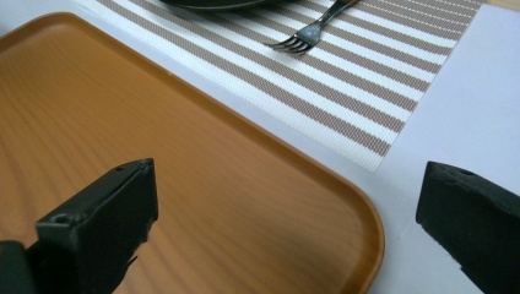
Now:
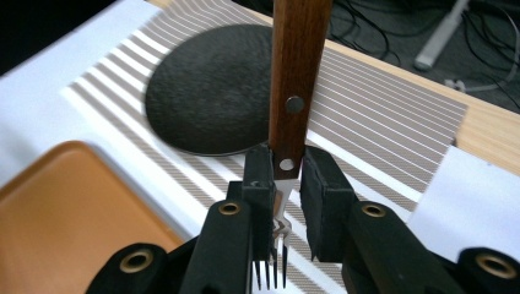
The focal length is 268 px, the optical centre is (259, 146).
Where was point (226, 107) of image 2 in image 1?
out of view
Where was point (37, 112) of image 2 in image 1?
out of view
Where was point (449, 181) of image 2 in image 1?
[486, 30]
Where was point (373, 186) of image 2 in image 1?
[401, 39]
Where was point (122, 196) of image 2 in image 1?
[116, 60]
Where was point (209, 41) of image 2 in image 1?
out of view
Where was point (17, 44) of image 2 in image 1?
out of view
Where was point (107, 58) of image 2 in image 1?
out of view
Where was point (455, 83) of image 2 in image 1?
hidden
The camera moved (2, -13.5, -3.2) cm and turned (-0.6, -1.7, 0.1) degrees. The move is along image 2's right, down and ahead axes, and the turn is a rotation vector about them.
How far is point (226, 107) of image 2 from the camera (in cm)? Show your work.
Same point in image 1: out of view, so can't triangulate
Estimated depth ≈ 31.8 cm
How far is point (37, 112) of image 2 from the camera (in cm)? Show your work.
Same point in image 1: out of view, so can't triangulate
Estimated depth ≈ 36.4 cm
